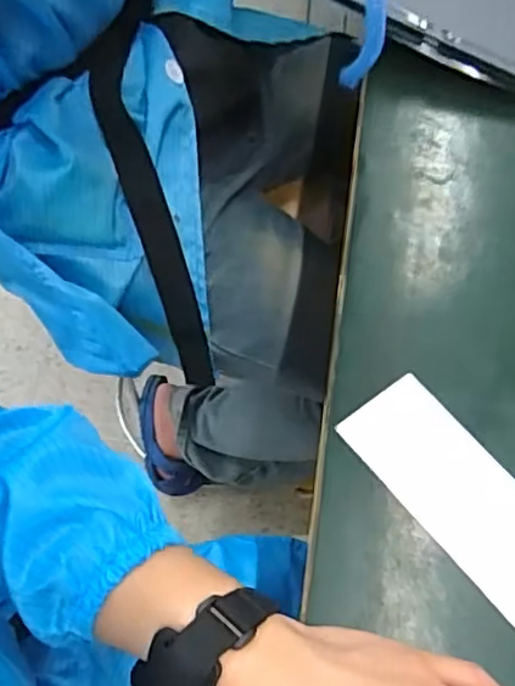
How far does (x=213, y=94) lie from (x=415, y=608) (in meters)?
0.518

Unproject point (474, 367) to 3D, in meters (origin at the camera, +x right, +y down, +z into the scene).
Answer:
(0.126, 0.016, 0.399)

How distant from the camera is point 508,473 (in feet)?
1.193

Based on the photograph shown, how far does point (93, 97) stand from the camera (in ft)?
2.051

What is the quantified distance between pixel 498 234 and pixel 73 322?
353 millimetres

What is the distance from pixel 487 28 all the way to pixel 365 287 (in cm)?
20.8

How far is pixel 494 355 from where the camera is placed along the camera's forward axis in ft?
1.321

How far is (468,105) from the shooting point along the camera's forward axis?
510 millimetres

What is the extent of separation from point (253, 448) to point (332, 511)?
1.692ft

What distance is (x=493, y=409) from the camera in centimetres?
38.5

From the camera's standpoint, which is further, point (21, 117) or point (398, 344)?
point (21, 117)

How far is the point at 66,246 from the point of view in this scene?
0.616 meters

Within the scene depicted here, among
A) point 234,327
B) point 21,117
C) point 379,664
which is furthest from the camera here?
point 234,327

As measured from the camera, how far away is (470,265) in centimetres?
44.0

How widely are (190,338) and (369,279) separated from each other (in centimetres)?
28.1

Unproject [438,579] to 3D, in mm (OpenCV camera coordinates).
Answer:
(95, 123, 337)

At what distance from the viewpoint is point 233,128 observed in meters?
0.712

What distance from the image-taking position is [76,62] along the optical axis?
0.601 metres

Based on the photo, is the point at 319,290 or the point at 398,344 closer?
the point at 398,344

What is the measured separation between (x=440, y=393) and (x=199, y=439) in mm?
565

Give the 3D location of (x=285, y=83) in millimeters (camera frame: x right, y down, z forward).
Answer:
(31, -255, 776)

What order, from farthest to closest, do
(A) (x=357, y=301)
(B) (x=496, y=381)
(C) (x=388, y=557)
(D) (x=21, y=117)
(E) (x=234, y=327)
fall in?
(E) (x=234, y=327)
(D) (x=21, y=117)
(A) (x=357, y=301)
(B) (x=496, y=381)
(C) (x=388, y=557)

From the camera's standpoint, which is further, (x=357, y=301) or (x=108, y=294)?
(x=108, y=294)
